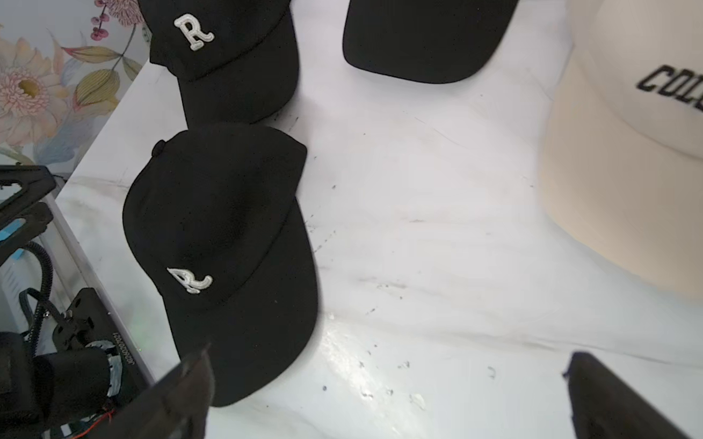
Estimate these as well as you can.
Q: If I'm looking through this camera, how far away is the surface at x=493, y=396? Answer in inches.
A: 10.6 inches
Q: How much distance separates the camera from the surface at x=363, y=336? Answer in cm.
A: 31.8 centimeters
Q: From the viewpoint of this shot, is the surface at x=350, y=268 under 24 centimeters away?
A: no
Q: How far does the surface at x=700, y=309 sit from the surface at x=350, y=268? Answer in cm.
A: 25.1 centimeters
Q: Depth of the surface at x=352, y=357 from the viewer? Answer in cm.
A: 32.1 centimeters
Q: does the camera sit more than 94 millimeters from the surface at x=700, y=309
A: yes
